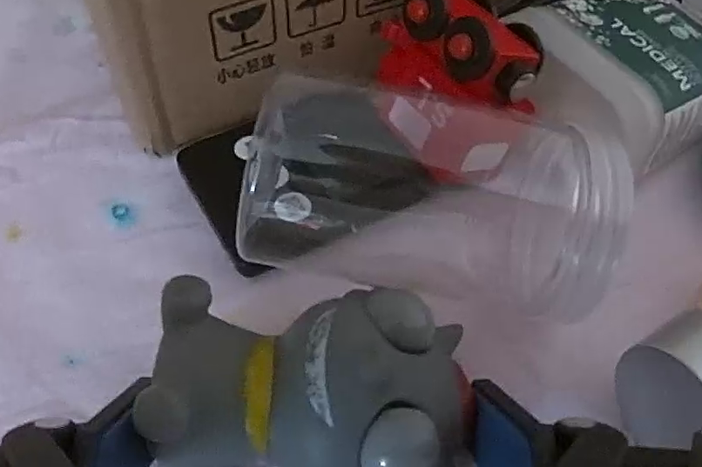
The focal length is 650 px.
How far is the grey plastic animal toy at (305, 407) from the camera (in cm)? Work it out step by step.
True size ≈ 6.5 cm
Endpoints: (138, 396), (464, 418)
Size in pixels = √((464 - 138)² + (418 - 396)²) = 327 px
Depth = focal length × true size / size in pixels = 650 × 6.5 / 327 = 12.9 cm
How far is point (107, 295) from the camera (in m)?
0.18
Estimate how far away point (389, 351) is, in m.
0.12
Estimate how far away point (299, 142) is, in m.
0.15
